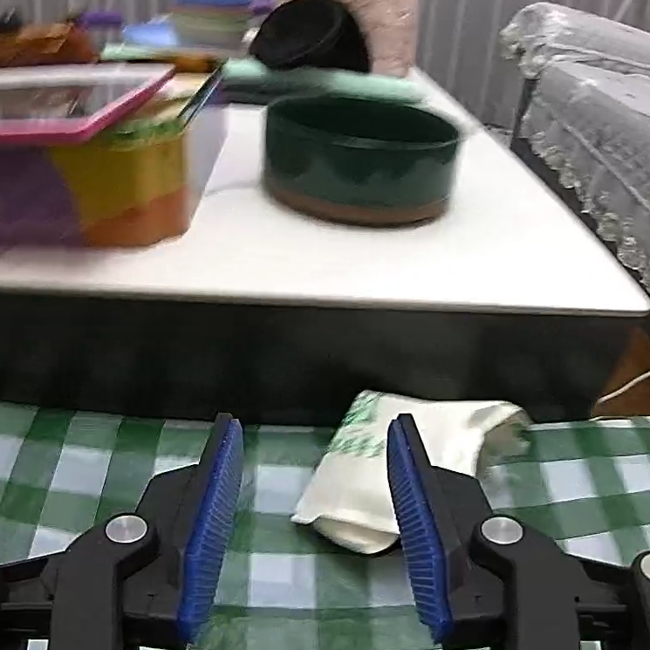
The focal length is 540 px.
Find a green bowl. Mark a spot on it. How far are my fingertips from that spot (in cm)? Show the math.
Where the fingertips would meet: at (316, 433), depth ≈ 13.1 cm
Green bowl: at (361, 157), depth ≈ 32.1 cm
Ahead = object depth - fingertip depth = 32.1 - 13.1 = 19.0 cm
Right of the fingertips ≈ 2.7 cm
Down from the fingertips ≈ -11.8 cm
Total distance = sqrt(ahead^2 + right^2 + down^2) = sqrt(19.0^2 + 2.7^2 + (-11.8)^2) = 22.5 cm
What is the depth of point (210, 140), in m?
0.392
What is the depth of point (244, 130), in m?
0.504
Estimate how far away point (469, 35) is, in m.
1.895
